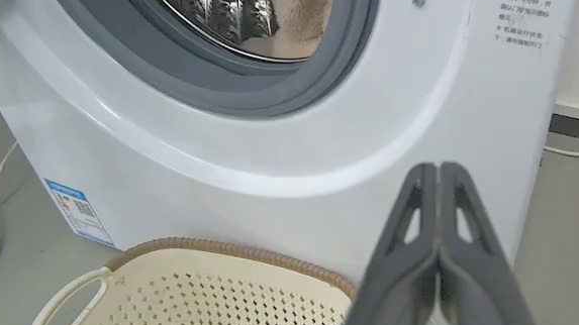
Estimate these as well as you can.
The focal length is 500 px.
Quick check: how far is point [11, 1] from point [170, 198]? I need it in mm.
About 245 mm.
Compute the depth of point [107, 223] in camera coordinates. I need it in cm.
Around 73.4 cm.
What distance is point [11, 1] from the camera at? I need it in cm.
55.5 cm, roughly.
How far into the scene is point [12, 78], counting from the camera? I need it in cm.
Depth: 61.1 cm.
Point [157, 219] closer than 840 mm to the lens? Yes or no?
yes
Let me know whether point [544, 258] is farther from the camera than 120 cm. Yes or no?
no
